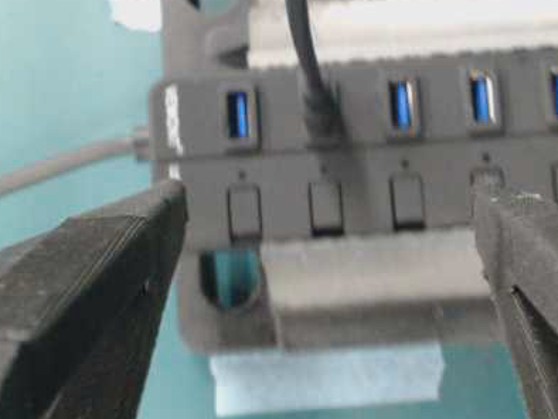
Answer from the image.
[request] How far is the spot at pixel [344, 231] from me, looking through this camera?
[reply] approximately 23.0 cm
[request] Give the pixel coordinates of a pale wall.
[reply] not in view
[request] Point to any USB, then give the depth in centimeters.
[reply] [319, 112], 21.3 cm
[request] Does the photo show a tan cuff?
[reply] no
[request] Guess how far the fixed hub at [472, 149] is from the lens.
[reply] approximately 23.0 cm
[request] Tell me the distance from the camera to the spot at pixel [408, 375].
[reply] approximately 28.0 cm
